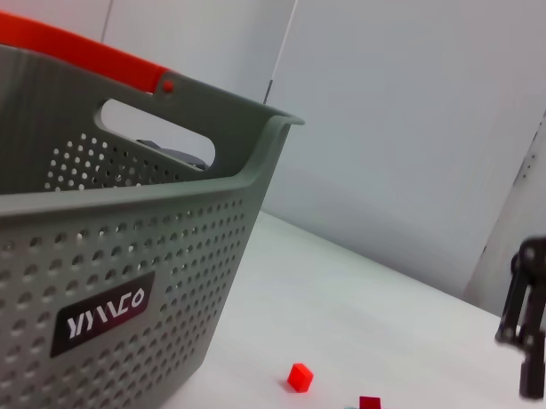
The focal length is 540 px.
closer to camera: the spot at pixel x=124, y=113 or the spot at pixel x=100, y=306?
the spot at pixel x=100, y=306
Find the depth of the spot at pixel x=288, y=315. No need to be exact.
~540 millimeters
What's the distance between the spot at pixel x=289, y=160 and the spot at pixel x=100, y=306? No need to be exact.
~690 millimeters
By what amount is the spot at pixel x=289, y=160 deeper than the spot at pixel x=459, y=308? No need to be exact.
~145 millimeters
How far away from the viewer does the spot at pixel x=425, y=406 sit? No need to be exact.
~455 millimeters
